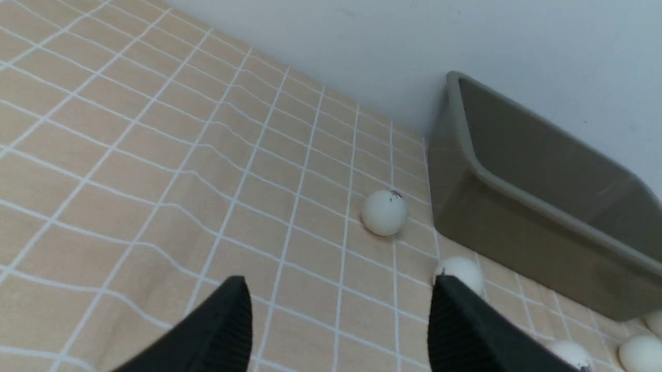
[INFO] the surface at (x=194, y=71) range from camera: 45.7 cm.
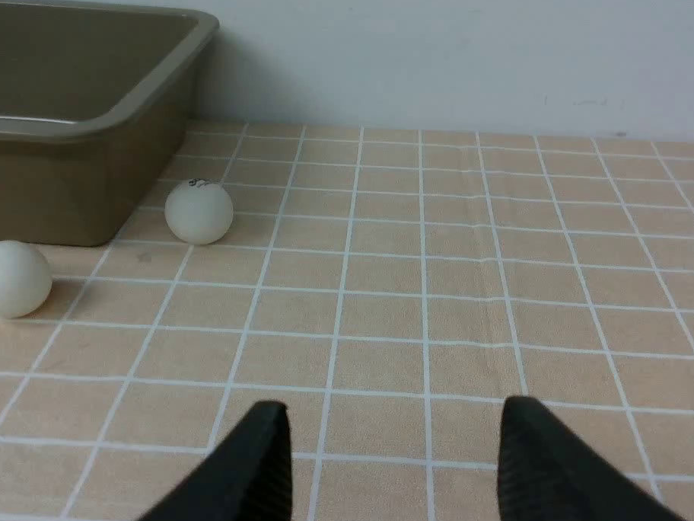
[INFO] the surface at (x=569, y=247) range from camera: 44.2 cm.
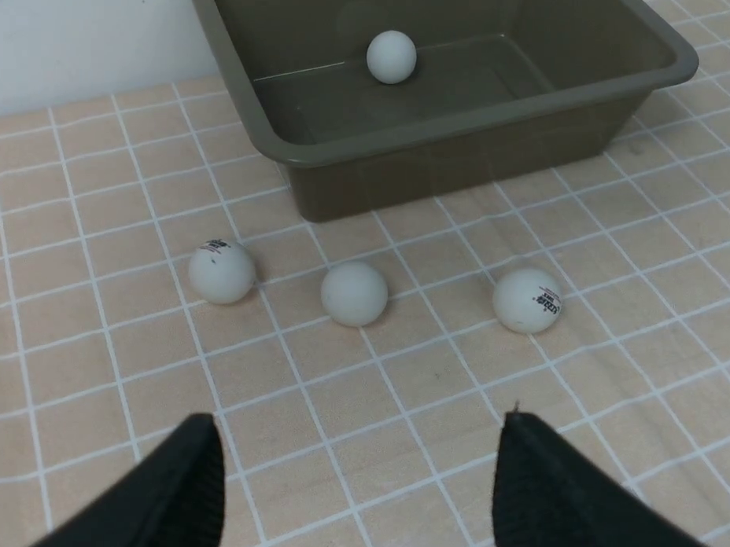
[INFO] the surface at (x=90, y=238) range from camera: 46.8 cm.
